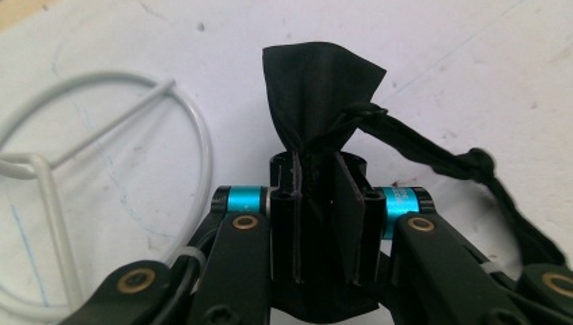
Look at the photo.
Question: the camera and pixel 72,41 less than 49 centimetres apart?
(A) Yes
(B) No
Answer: A

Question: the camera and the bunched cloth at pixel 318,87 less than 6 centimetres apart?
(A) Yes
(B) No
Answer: B

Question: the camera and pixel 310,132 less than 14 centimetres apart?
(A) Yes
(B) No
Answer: A

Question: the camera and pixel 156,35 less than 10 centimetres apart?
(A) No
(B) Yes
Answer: A

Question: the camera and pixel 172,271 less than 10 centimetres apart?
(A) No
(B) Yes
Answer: B

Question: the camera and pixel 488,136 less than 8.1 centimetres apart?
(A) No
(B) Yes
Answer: A

